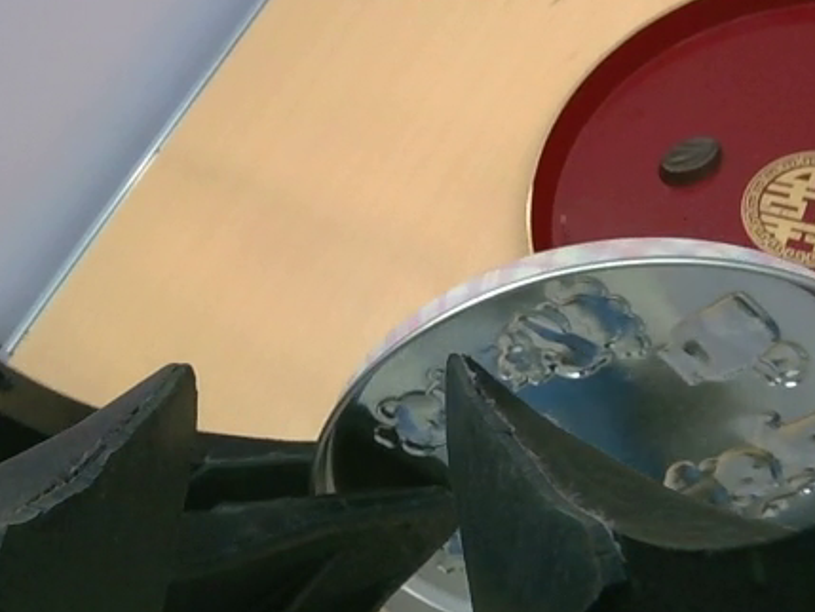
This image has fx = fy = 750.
<question>In this image, how far are the gripper's fingertips from the embossed silver tin lid @ column 715, row 365? [m]</question>
<answer>0.085 metres</answer>
<question>Give me the range from the camera to the red plate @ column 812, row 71. [m]</question>
<answer>0.433 metres</answer>
<question>In which lateral direction, left or right, does the red plate sit relative to the gripper?</question>
<answer>Right</answer>
